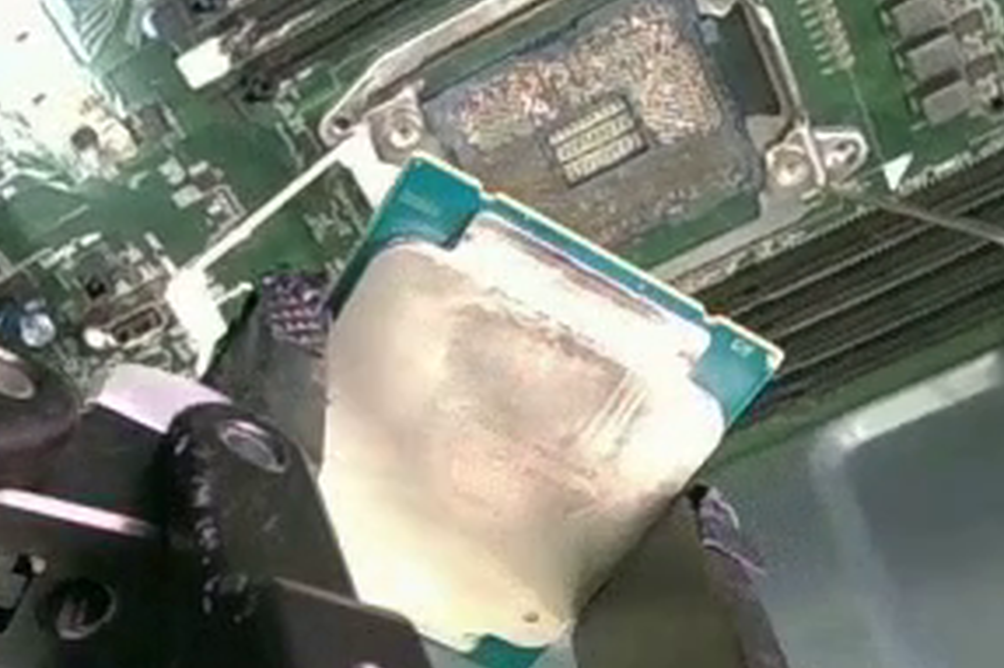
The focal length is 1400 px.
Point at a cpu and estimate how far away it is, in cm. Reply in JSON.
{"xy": [502, 428], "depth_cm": 14.5}
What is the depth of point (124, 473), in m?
0.112
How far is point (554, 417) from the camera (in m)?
0.144
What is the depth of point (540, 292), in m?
0.137
